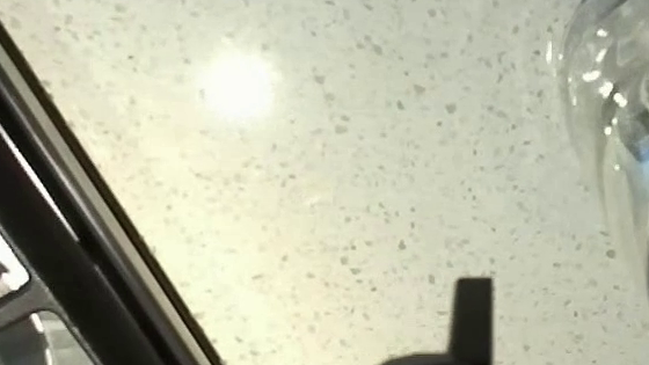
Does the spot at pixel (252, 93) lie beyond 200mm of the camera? Yes.
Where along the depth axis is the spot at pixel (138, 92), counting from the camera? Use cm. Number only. 34.1
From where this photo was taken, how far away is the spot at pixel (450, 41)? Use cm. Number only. 31.9
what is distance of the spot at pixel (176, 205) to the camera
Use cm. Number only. 35.6
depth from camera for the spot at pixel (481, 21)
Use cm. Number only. 31.5
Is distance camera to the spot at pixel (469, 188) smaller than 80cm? Yes.
